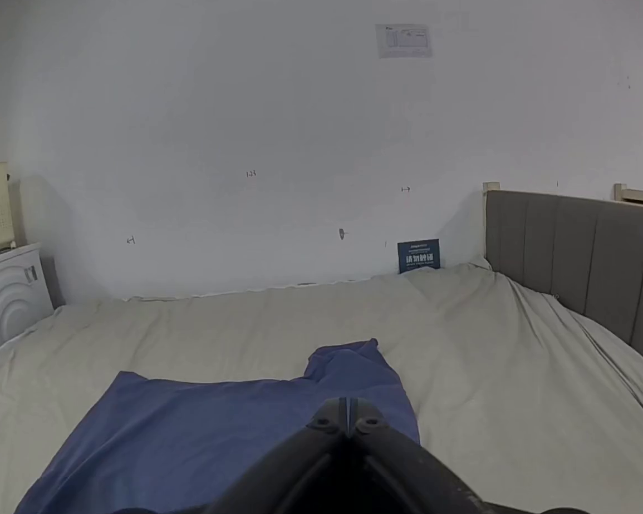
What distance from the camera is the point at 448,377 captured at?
1.693 feet

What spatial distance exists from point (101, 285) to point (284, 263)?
100.2 cm

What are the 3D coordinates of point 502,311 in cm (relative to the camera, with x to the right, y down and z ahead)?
(45.4, 13.8, 69.7)

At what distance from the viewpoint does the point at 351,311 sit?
90.9 cm

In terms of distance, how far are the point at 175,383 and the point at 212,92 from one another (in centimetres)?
112.0

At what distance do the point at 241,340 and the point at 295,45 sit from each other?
3.698 ft

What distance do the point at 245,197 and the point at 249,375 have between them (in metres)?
0.817

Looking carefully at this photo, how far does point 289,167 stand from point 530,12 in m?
1.370

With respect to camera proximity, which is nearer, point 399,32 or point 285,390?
point 285,390

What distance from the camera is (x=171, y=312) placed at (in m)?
1.066

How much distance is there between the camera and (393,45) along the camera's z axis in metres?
1.082

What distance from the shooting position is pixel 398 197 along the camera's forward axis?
1.222 m

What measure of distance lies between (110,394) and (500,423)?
2.514 ft

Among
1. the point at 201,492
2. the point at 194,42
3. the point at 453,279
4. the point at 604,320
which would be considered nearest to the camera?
the point at 201,492

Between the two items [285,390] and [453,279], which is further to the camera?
[453,279]

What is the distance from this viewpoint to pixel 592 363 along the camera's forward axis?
1.361 ft

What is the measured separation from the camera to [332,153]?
1.204 metres

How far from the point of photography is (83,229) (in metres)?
1.340

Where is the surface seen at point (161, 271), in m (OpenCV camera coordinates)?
(-0.740, 0.061, 1.350)

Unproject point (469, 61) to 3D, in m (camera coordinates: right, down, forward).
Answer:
(0.598, -0.835, 1.068)

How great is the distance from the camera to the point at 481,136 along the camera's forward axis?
1.139 metres

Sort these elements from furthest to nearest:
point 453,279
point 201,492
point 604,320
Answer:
point 453,279
point 604,320
point 201,492
